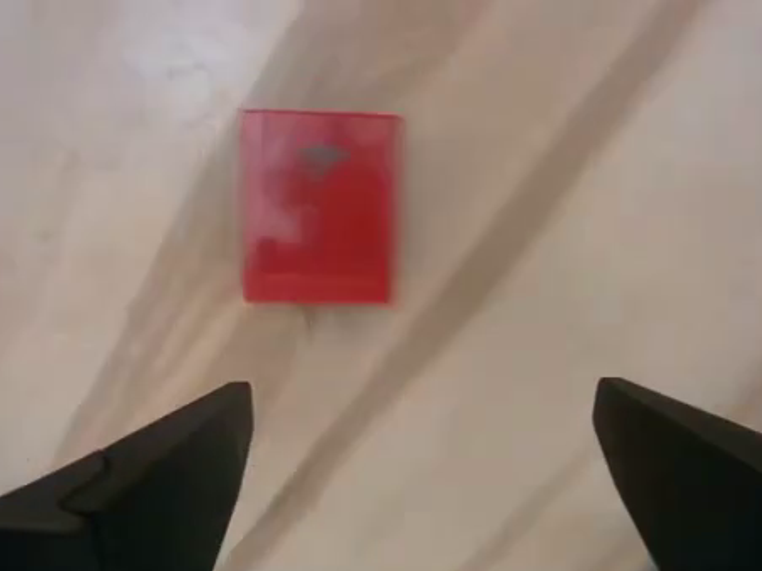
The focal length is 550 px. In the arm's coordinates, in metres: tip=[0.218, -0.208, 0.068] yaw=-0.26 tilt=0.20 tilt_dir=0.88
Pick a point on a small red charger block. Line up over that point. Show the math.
Small red charger block: pixel (319, 154)
Going straight down, the gripper lands at: (390, 323)
Gap right in the picture ≈ -0.023 m
Gap up in the picture ≈ 0.055 m
Picture right, in the arm's axes = (cos(yaw), sin(yaw)) = (cos(-0.26), sin(-0.26)) = (0.966, -0.257)
Picture up, in the arm's axes = (-sin(yaw), cos(yaw)) = (0.257, 0.966)
Move = gap right * picture right + gap up * picture up = -0.023 * (0.966, -0.257) + 0.055 * (0.257, 0.966) = (-0.008, 0.059) m
Target = tip + move = (0.218, -0.208) + (-0.008, 0.059) = (0.210, -0.149) m
Length of the move = sqrt((-0.008)^2 + 0.059^2) = 0.060 m
Lined up before moving (within 0.02 m)? 0.060 >= 0.02, so no
